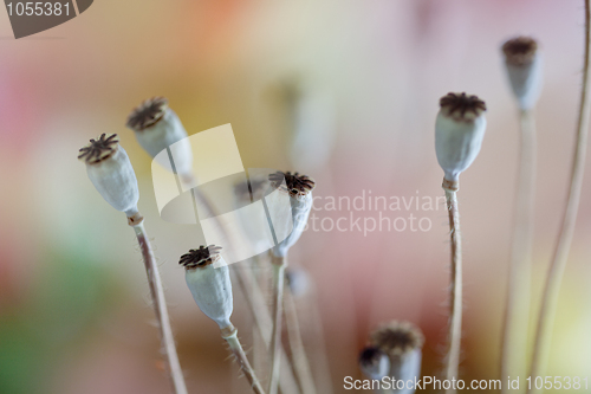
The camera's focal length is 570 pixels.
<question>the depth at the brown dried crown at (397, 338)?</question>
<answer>around 13.1 cm</answer>
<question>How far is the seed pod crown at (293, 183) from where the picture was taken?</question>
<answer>around 11.6 cm</answer>
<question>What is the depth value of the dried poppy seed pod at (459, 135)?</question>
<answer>around 11.3 cm</answer>
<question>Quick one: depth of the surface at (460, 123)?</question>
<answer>around 11.2 cm</answer>
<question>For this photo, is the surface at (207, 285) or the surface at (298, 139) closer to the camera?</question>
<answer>the surface at (207, 285)</answer>
